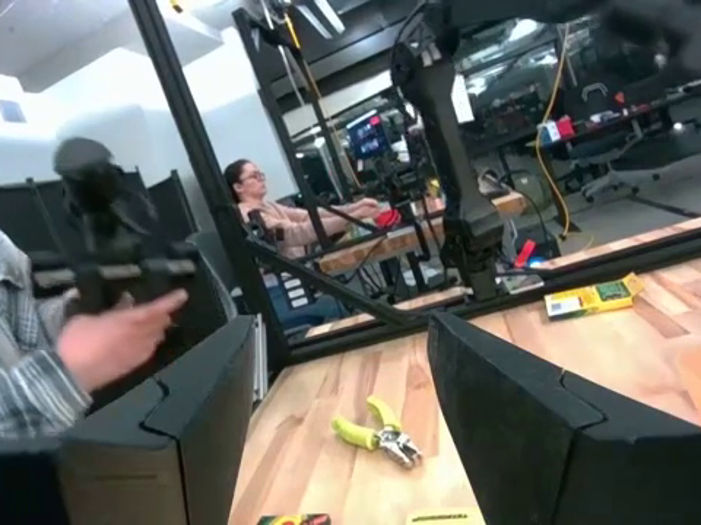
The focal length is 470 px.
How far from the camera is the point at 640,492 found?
54mm

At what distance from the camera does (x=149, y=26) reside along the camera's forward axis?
2.462 feet

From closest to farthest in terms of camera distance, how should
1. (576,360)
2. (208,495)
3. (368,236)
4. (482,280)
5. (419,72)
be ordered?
(208,495), (576,360), (419,72), (482,280), (368,236)

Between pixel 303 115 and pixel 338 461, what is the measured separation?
9.674 feet

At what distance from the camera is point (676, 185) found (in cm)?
387.6

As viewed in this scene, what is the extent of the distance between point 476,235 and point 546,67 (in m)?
3.71

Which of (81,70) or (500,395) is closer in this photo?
(500,395)

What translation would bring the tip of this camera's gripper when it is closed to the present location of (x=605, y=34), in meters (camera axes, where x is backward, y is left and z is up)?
(-0.345, -0.231, 0.228)

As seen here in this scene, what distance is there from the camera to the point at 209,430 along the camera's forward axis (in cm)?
7.1

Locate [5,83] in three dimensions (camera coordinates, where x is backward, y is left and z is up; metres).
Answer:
(-3.383, 2.636, 1.369)

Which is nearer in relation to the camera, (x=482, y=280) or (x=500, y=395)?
(x=500, y=395)

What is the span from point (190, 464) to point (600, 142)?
14.300ft

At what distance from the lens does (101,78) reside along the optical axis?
3.57 metres

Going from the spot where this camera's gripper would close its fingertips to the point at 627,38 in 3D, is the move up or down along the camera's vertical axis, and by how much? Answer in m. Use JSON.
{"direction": "up", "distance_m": 0.214}

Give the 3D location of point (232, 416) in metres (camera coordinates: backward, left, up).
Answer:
(-0.084, 0.021, -0.028)

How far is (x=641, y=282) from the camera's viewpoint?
0.67m

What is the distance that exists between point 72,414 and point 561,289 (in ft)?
2.12

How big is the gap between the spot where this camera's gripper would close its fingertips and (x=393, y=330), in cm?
68.3

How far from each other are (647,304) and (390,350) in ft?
1.10

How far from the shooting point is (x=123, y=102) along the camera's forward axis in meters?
3.58

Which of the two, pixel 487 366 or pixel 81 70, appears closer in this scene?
pixel 487 366

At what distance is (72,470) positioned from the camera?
3.6cm

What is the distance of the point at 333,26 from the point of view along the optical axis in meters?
4.17

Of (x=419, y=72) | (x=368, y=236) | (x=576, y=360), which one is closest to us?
(x=576, y=360)

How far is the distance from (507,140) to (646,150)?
1065 millimetres

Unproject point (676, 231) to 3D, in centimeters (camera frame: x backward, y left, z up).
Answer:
(-76.6, -49.4, 4.8)

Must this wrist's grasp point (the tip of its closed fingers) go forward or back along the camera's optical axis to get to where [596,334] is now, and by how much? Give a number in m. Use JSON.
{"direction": "forward", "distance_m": 0.462}
